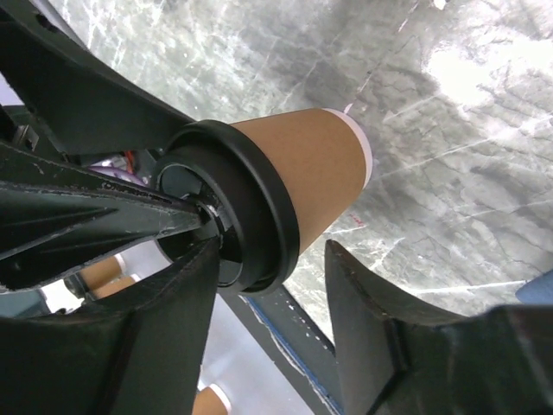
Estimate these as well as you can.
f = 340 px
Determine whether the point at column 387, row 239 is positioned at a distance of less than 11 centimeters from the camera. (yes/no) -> No.
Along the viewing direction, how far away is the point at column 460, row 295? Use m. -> 0.199
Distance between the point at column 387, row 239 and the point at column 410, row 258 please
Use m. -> 0.018
